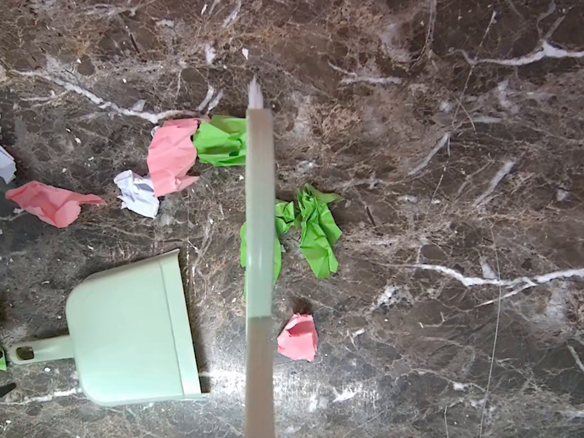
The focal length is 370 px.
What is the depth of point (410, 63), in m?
0.296
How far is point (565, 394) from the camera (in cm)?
30.4
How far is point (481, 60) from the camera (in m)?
0.289
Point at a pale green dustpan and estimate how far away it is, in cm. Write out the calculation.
Pixel: (128, 340)
Endpoints: (8, 353), (189, 323)
Apparent span = sqrt((189 - 8)**2 + (353 - 323)**2) = 183 px
Physical span ~ 18.2 cm
Distance = focal length * physical span / apparent span = 370 * 18.2 / 183 = 36.8 cm
